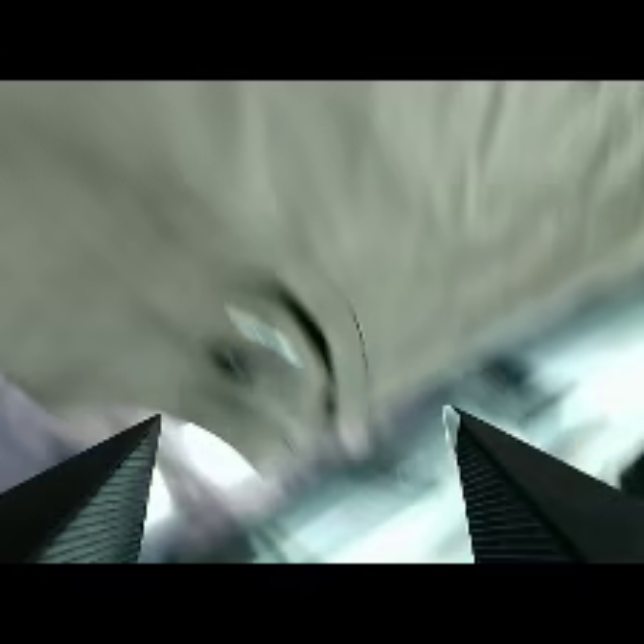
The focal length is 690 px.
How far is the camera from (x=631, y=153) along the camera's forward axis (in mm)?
542

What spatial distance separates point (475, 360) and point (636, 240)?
21.4cm

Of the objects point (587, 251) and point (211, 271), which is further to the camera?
point (587, 251)

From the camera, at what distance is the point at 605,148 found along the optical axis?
512 millimetres

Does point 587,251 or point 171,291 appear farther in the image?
point 587,251

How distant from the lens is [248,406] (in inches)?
14.97

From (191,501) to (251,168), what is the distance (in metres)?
0.183

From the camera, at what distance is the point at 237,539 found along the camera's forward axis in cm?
41.7

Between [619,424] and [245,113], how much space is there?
1.894ft

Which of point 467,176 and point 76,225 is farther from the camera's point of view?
point 467,176

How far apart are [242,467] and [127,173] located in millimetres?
184

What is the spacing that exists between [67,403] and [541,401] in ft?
1.394

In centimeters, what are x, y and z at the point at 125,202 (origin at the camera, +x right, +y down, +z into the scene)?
(-7.4, -5.5, 29.0)

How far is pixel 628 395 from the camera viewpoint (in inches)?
27.89

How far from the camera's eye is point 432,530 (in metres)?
0.556

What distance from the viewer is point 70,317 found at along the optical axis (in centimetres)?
29.4

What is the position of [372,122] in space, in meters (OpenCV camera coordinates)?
(0.037, -0.109, 0.357)

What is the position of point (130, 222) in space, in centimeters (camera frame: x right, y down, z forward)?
(-7.2, -4.7, 29.4)

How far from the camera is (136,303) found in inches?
12.02

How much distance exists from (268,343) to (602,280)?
35.5 cm

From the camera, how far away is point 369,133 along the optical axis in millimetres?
358
